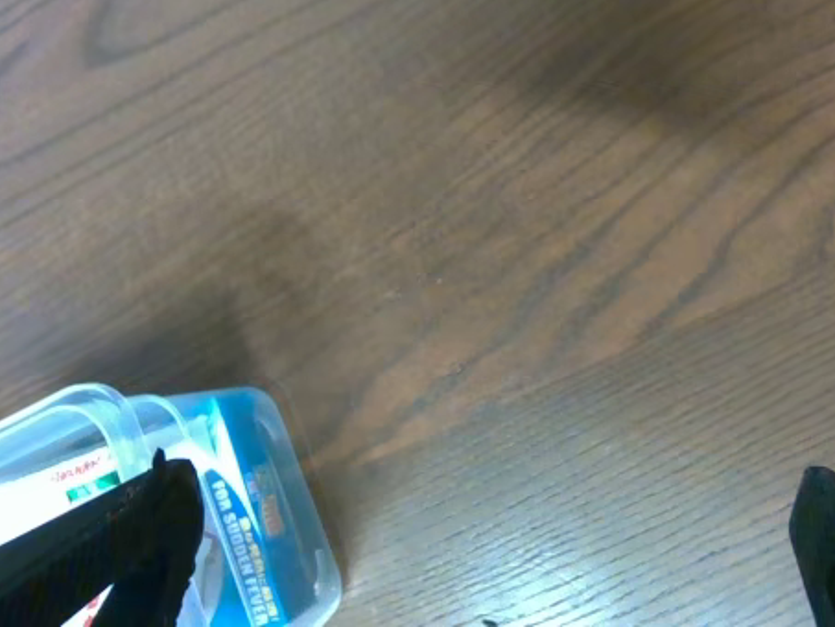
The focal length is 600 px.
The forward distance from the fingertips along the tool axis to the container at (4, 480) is 4 in.
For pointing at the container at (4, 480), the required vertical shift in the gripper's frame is down.
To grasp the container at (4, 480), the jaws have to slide left.
